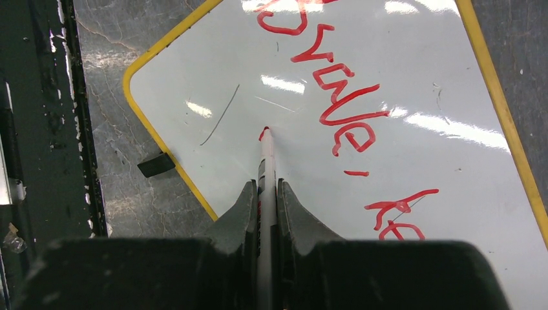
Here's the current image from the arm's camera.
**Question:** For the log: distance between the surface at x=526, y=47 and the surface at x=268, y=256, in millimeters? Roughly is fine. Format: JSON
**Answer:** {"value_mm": 524}

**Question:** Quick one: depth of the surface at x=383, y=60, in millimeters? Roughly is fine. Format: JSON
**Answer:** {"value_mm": 153}

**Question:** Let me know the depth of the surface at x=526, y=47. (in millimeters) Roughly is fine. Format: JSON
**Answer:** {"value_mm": 409}

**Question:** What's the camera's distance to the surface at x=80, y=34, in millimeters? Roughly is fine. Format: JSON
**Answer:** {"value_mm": 213}

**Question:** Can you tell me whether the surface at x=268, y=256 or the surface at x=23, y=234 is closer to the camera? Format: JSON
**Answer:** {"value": "surface at x=268, y=256"}

